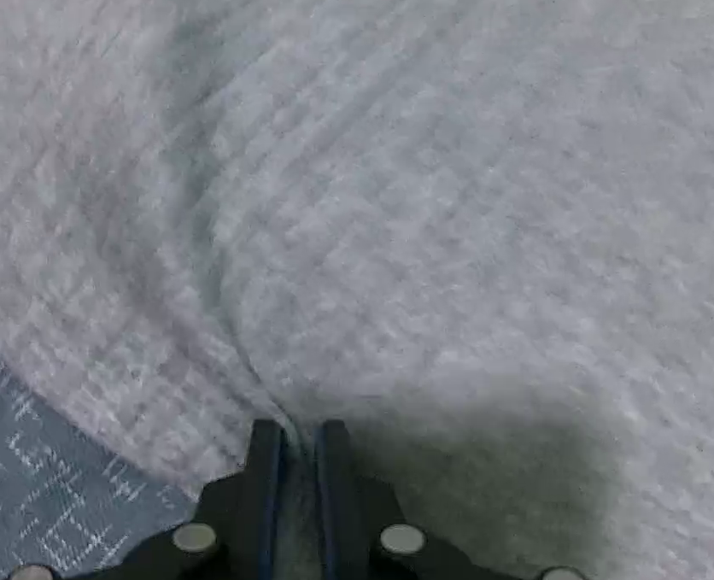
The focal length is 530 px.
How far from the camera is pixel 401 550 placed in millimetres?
76

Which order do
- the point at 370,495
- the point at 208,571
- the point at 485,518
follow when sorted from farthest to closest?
the point at 485,518
the point at 370,495
the point at 208,571

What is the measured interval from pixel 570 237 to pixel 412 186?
0.04 meters

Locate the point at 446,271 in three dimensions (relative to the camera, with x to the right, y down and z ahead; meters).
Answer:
(0.022, -0.005, 0.130)

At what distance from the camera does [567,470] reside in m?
0.12

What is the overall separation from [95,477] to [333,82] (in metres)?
0.13

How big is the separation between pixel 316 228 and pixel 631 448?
0.10 metres

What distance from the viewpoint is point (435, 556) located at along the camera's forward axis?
2.94 inches

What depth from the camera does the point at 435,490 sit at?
0.390ft

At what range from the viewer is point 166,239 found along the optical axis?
0.13 m

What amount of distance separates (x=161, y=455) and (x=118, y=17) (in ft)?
0.46

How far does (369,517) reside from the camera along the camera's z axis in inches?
3.44

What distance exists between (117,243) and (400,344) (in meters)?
0.08

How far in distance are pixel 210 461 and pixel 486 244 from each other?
3.46 inches

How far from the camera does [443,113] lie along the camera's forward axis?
14.1 centimetres

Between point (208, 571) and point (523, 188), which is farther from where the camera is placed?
point (523, 188)

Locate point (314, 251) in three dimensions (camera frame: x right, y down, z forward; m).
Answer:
(-0.010, -0.010, 0.130)

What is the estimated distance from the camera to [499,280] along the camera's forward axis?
0.13 metres

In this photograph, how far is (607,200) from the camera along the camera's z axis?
136mm

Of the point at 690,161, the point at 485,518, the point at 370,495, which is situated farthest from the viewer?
the point at 690,161

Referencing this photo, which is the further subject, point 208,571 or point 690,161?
point 690,161

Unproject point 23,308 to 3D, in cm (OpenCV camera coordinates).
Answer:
(-9.2, 0.5, 12.5)
